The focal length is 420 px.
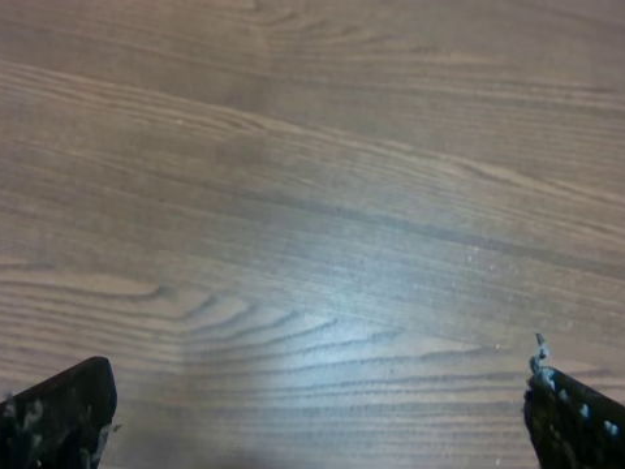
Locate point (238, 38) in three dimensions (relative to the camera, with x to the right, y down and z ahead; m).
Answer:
(-0.069, -0.183, 0.397)

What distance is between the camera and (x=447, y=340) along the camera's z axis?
329 mm

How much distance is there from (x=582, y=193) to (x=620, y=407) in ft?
1.241

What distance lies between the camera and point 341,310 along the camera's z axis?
0.327 meters

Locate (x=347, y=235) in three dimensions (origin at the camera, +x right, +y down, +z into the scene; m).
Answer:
(0.028, 0.001, 0.347)

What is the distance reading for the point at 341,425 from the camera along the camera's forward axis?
30.2 centimetres

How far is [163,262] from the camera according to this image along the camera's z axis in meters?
0.325

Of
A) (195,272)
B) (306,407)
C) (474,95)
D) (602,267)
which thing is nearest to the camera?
(306,407)

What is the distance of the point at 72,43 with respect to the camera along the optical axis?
0.376m

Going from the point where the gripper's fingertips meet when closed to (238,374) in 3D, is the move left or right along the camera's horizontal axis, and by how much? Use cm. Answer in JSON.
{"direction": "left", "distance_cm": 5.5}

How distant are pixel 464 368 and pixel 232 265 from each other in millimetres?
197

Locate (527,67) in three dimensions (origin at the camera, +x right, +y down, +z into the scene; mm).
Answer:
(222, -172, 424)

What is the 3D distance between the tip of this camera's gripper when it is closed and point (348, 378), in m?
0.230

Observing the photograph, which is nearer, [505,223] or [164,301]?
[164,301]

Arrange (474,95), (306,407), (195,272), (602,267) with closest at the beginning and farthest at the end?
1. (306,407)
2. (195,272)
3. (602,267)
4. (474,95)

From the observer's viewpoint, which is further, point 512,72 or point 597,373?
point 512,72

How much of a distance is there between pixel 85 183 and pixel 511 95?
394mm

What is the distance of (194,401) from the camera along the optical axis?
0.297 metres

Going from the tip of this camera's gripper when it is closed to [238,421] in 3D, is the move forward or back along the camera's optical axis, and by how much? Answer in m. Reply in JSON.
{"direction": "forward", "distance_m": 0.201}

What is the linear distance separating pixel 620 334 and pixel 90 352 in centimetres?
41.8

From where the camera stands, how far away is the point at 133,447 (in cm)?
28.4

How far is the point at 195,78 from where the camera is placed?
14.89 inches

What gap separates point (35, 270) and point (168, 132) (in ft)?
0.478

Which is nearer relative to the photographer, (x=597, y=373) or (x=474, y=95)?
(x=597, y=373)

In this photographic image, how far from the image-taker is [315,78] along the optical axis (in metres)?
0.391

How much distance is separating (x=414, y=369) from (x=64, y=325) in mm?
257

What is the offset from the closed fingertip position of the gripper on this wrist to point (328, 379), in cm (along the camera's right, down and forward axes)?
(1.0, 7.3, 21.6)
